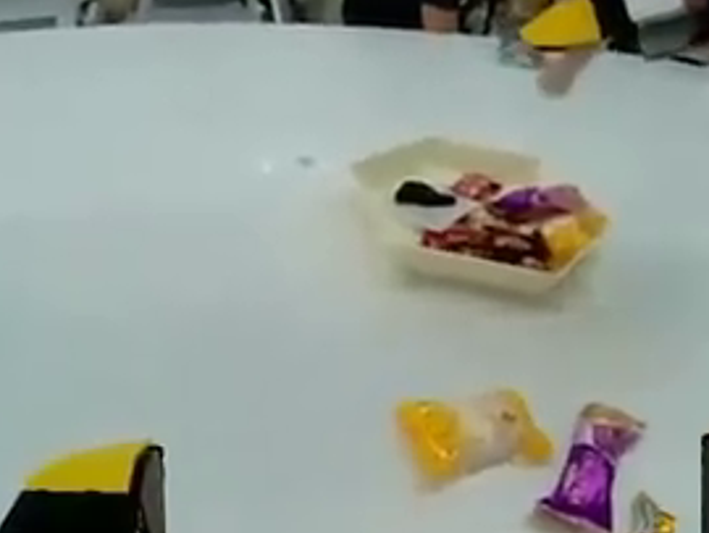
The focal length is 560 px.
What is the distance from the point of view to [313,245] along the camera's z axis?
415mm

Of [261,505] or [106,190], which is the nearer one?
[261,505]

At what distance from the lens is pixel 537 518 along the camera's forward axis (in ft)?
0.796

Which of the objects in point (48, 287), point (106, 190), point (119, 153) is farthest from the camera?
point (119, 153)

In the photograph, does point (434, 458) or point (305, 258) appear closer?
point (434, 458)

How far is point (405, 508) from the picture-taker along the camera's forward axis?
24.7cm

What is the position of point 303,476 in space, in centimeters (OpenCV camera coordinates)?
(-2.6, 10.2, 25.7)

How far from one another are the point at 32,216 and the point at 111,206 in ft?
0.228

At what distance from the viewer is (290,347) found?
1.076 ft

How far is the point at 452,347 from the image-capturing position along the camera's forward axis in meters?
0.340

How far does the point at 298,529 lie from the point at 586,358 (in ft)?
0.700

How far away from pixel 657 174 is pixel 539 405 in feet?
1.424

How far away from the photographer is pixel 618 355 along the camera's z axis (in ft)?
1.118

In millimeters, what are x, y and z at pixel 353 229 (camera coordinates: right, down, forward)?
(-1, -29, 438)

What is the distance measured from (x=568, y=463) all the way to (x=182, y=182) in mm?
374

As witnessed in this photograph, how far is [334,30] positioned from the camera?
0.985 m

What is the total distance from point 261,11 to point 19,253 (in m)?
1.596

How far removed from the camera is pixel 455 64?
878 mm

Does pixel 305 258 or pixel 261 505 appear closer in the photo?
pixel 261 505

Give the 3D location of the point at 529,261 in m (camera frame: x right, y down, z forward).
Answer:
(0.127, -0.002, 0.395)

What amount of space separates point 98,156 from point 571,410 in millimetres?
457

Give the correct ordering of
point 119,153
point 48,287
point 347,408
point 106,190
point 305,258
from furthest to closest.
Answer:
point 119,153 → point 106,190 → point 305,258 → point 48,287 → point 347,408

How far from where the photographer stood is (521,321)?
364mm
